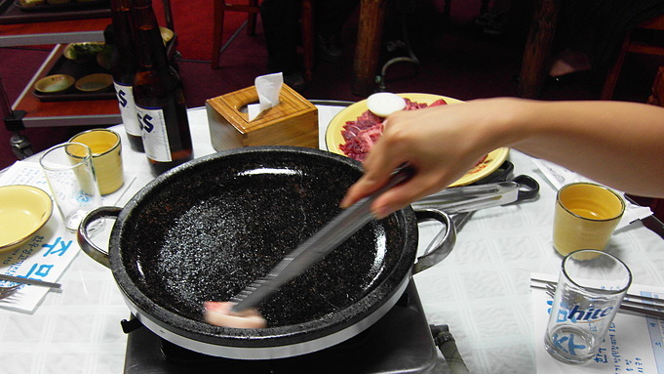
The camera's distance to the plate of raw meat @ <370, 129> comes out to 1143 mm.
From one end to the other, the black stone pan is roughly 409 mm.
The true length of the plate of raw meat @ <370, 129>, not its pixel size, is 271 mm.
